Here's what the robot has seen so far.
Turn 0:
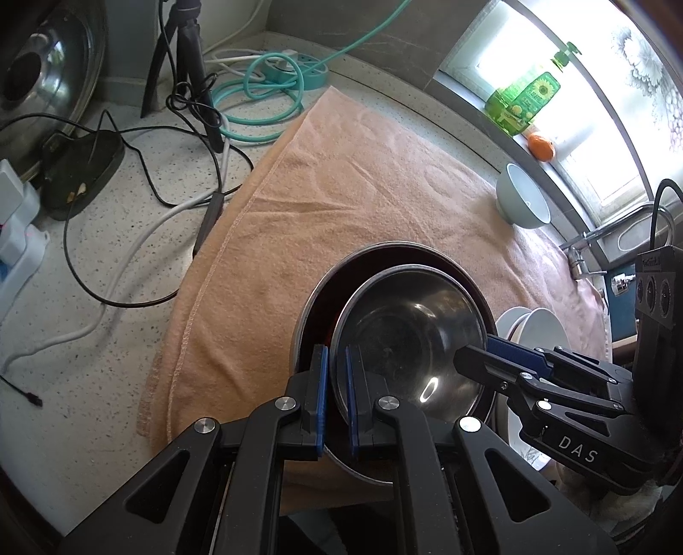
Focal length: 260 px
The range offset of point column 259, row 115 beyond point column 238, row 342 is 12.3 cm.
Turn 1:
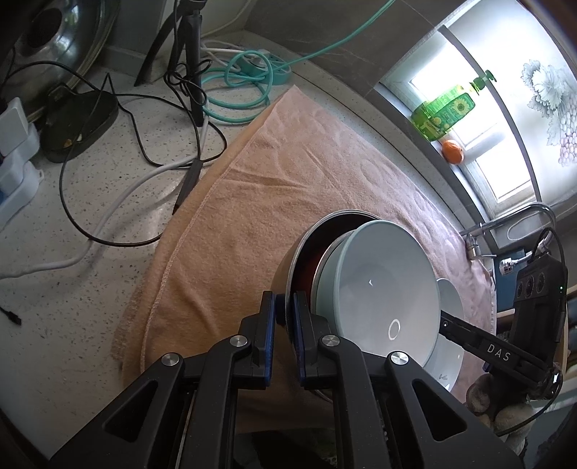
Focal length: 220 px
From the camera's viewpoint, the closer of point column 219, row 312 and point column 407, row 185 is point column 219, row 312.
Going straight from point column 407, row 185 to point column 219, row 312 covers 40.7 cm.
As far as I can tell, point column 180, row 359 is 6.5 cm from the camera.
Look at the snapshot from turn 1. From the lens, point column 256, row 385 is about 6.5 cm away.
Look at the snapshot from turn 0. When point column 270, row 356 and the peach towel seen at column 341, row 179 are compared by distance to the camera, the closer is point column 270, row 356.
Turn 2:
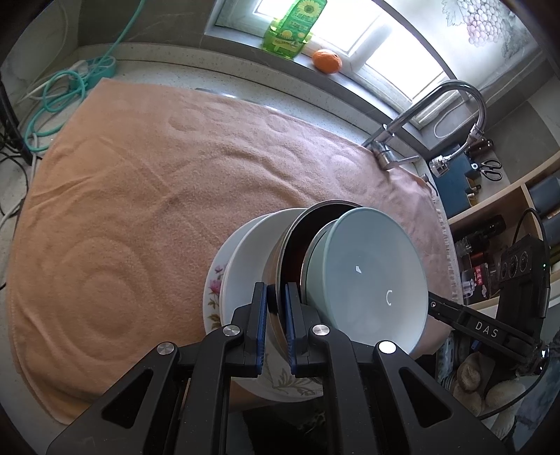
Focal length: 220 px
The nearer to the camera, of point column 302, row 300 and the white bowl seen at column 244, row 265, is point column 302, row 300.
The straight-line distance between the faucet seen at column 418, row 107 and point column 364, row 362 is 46.9 cm.
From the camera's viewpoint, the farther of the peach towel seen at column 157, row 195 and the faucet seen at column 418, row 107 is the faucet.
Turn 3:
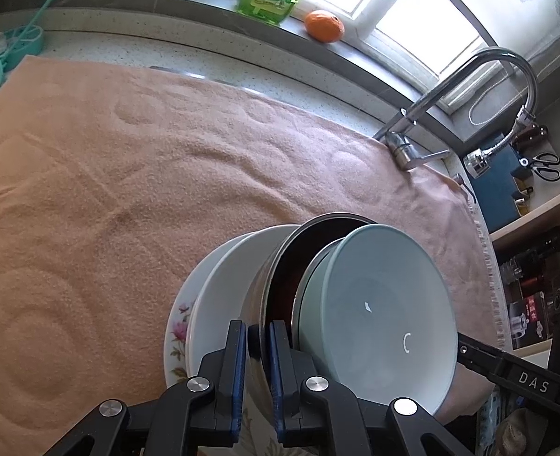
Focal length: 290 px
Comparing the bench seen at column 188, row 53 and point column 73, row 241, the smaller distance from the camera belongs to point column 73, row 241.
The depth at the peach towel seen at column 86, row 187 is 19.7 cm.
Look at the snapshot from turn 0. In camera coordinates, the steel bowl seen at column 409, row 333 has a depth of 17.3 cm.
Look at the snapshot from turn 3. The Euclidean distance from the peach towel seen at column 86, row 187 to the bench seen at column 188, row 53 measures 33.3 cm.
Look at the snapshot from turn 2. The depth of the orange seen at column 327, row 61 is 38.0 cm.
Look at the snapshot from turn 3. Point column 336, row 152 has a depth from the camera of 38.4 cm.
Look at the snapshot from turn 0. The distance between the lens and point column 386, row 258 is 15.0 cm.
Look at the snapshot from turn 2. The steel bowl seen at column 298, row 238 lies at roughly 13.9 cm from the camera.
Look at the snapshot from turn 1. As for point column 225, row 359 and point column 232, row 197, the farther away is point column 232, row 197.
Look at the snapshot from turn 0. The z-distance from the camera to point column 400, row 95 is 41.3 cm.
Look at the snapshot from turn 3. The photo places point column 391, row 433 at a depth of 5.8 cm.
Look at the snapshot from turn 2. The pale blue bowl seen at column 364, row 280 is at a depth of 14.5 cm.
